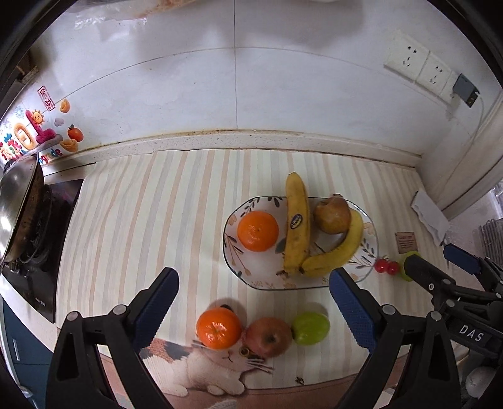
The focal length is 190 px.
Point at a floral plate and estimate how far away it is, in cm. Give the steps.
Position in the image: (261, 270)
Endpoints: (242, 204), (287, 289)
Size in the image = √((287 - 242)² + (289 - 204)²) = 96 px
Actual size ≈ 15.8 cm
Depth = focal length · actual size / size in the image = 190 · 15.8 / 96 = 31.3 cm
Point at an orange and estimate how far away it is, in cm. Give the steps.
Position in the image: (257, 229)
Endpoints: (241, 243), (274, 218)
Size in the image = √((274 - 241)² + (243 - 218)²) = 41 px
Actual size ≈ 6.2 cm
Depth = focal length · actual size / size in the image = 190 · 6.2 / 41 = 28.7 cm
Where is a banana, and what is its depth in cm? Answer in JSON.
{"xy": [317, 266], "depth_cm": 26.5}
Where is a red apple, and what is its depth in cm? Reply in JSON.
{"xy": [268, 337], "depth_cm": 20.8}
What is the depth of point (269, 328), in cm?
21.5
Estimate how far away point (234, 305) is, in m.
0.281
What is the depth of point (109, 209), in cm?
34.6
